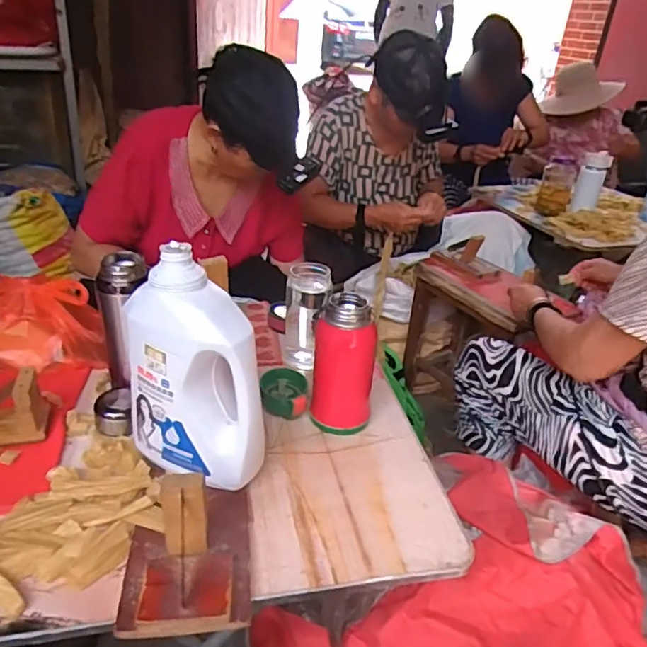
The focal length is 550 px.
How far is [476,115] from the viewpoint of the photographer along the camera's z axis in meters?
2.25

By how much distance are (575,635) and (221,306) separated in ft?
2.64

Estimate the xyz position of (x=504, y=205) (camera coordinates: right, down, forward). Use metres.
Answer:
(0.631, -0.411, 1.916)

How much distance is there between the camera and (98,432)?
0.73 m

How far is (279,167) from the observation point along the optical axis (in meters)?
1.11

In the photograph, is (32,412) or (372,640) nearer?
(32,412)

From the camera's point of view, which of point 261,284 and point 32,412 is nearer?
point 32,412

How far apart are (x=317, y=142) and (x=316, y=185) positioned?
116 mm

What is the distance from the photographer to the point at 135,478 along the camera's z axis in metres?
0.63

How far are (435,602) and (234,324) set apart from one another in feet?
2.10

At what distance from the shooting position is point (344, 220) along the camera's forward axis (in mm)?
1662

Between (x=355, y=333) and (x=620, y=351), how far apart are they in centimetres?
44.7

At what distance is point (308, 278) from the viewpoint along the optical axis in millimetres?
859

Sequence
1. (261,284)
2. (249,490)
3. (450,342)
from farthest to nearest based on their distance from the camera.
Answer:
(450,342) > (261,284) > (249,490)

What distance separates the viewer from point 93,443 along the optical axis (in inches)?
27.85

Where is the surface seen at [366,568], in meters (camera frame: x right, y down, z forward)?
(0.044, 0.253, 0.566)

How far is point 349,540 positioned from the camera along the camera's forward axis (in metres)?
0.59

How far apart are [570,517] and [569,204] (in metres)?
1.14

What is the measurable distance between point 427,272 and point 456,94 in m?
1.19

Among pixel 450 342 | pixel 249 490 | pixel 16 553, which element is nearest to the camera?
pixel 16 553

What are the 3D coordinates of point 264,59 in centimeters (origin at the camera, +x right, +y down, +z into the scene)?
(-11.0, -49.4, 102.5)

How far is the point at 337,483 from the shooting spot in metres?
0.67

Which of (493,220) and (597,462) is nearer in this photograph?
(597,462)
